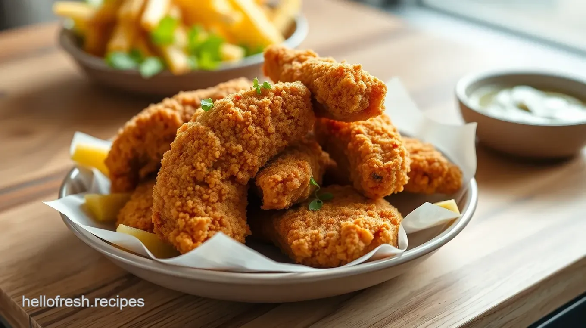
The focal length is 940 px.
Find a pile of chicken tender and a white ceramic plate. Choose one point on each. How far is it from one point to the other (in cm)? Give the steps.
Pile of chicken tender: at (275, 162), depth ≈ 54.3 cm
White ceramic plate: at (279, 280), depth ≈ 49.5 cm
Difference across the image ≈ 6.2 cm
Depth difference = 54.3 − 49.5 = 4.8 cm
Straight-line distance = √(difference across the image² + depth difference²) = √(6.2² + 4.8²) = 7.8 cm
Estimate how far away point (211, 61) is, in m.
0.81
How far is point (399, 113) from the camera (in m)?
0.68
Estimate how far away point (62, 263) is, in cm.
59.2
